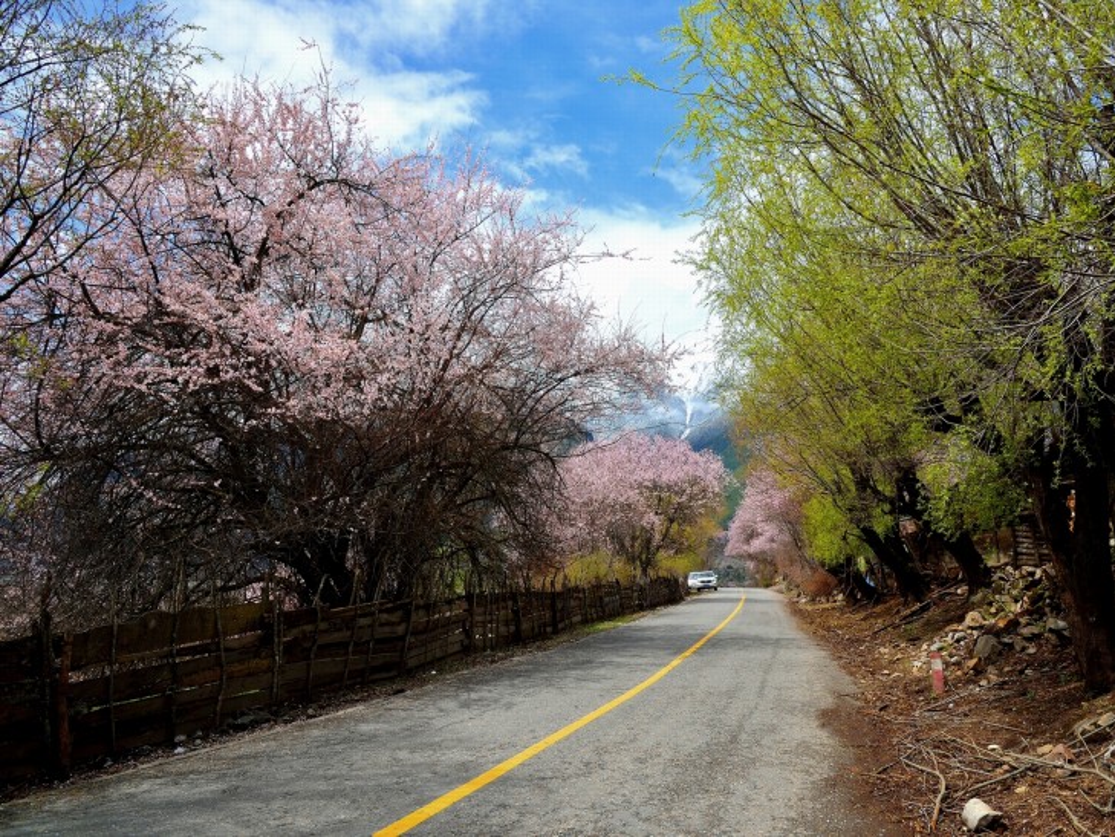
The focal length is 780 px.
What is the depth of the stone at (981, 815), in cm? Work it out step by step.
Opposite edges: (960, 815), (1002, 815)
Actual size ≈ 26.0 cm
Apparent size = 1002 − 960 = 42 px
Distance = focal length × actual size ÷ apparent size = 780 × 26.0 ÷ 42 = 482.9 cm
